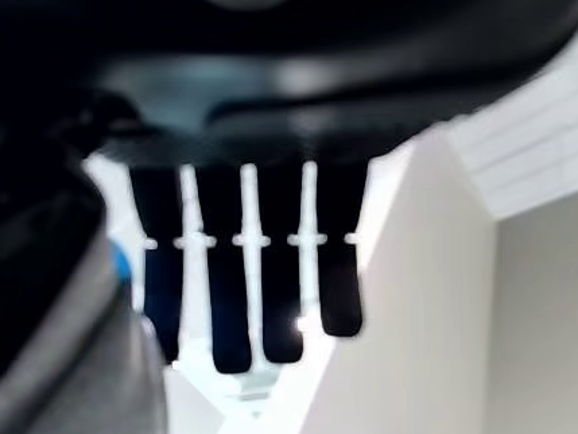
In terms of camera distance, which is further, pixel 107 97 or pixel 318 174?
pixel 318 174

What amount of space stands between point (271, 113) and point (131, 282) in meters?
0.040

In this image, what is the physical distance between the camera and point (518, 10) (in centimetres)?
5.4

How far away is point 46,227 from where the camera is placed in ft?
0.186

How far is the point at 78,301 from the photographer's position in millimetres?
61

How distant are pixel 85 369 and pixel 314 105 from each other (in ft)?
0.186

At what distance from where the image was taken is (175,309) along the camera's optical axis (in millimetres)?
115

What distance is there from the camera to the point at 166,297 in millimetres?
113

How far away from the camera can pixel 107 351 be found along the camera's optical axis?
6.7 centimetres

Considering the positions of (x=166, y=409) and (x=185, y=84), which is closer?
(x=185, y=84)

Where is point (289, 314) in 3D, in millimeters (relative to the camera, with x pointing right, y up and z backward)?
(0, -31, -127)

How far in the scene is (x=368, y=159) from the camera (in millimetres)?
92

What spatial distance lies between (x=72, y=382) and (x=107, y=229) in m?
0.026

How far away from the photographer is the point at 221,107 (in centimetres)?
6.3

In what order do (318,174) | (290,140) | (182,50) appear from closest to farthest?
(182,50) → (290,140) → (318,174)

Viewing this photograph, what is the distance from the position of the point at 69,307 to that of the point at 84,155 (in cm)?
2.4

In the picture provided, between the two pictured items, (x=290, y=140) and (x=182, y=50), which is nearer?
(x=182, y=50)

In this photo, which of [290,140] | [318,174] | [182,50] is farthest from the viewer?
[318,174]

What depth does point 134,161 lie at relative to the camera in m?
0.079

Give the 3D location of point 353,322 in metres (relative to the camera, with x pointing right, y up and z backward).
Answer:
(0.021, -0.034, -0.129)

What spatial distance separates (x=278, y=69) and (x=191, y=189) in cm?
6.7

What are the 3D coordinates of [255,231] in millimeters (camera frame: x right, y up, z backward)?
(-12, -5, -141)

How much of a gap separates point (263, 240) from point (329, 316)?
0.032 metres
